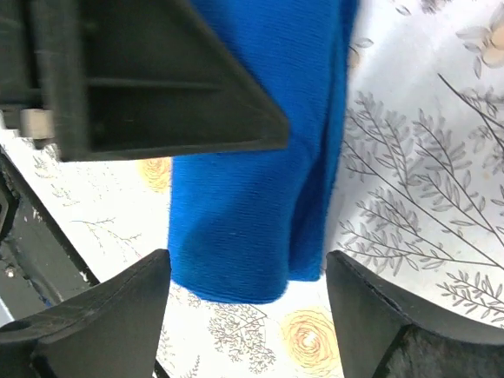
Centering the tool tip on the blue towel at pixel (249, 195) calls for a sideways translation of 1 mm right.
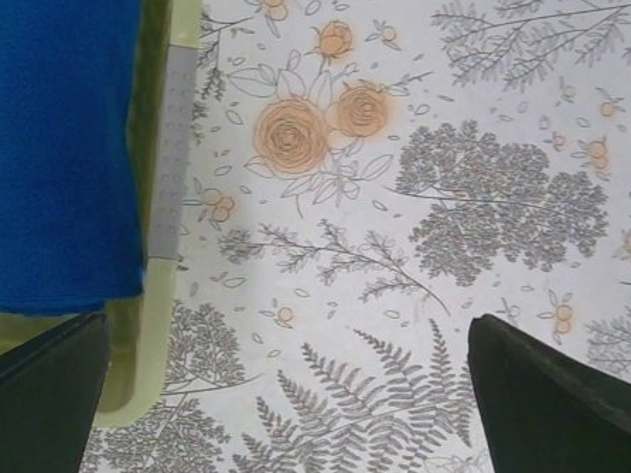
Centering the tool tip on the blue towel at pixel (27, 241) calls for a sideways translation of 103 mm left.
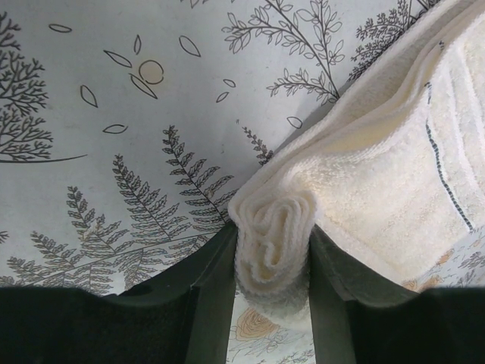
Centering the tool tip on the towel at pixel (437, 145) calls for a sideways translation of 86 mm right.
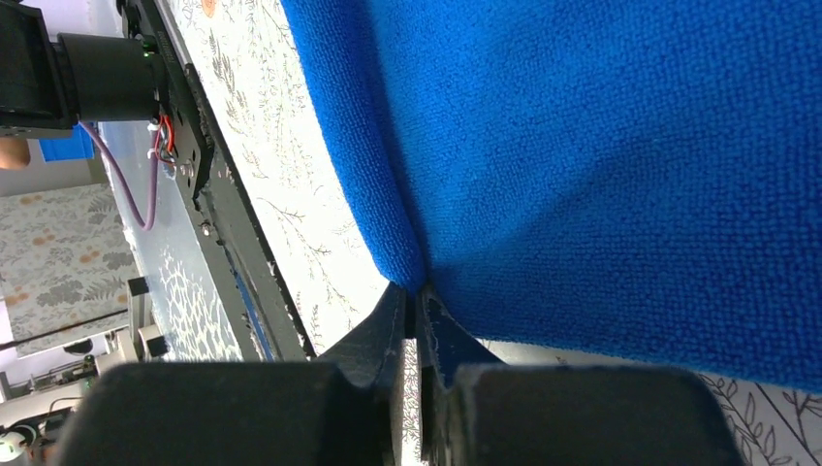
Centering the tool tip on the royal blue towel at pixel (572, 140) calls for a sideways translation of 36 mm right.
